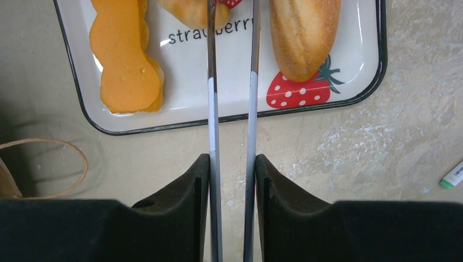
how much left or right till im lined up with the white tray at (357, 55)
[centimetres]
Right: 13.5 centimeters.
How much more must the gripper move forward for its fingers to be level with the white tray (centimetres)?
Roughly 14.6 centimeters.
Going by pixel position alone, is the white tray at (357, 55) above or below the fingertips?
Above.
